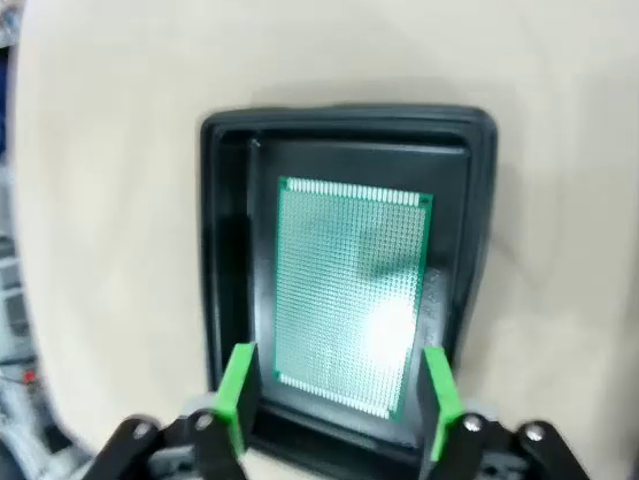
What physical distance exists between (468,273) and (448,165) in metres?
0.050

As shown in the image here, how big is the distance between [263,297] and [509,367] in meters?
0.138

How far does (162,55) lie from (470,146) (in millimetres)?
211

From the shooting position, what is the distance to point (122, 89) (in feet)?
0.886

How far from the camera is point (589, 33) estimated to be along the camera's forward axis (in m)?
0.127

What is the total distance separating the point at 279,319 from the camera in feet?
0.756

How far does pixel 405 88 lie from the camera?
0.565 ft

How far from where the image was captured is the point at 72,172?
1.065ft

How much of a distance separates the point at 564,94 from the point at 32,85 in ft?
1.602

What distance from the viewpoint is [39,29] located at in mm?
342

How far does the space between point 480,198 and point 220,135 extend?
12.6 centimetres

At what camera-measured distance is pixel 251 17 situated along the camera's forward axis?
8.06 inches

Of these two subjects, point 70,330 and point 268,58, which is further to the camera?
point 70,330

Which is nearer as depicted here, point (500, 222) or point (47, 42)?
point (500, 222)

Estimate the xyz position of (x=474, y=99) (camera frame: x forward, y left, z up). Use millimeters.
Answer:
(159, -65, 60)

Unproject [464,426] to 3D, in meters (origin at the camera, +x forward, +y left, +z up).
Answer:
(0.094, -0.037, -0.048)

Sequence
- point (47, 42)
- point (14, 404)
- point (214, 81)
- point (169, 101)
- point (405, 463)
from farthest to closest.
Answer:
1. point (14, 404)
2. point (47, 42)
3. point (169, 101)
4. point (214, 81)
5. point (405, 463)

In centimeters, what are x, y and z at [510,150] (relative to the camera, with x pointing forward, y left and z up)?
(15.5, -7.9, 3.8)

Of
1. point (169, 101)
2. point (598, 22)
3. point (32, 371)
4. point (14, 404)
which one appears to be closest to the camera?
point (598, 22)

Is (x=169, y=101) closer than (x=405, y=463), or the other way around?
(x=405, y=463)

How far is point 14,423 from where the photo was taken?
1188 mm

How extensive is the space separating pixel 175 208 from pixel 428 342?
177 millimetres

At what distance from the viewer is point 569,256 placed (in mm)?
150
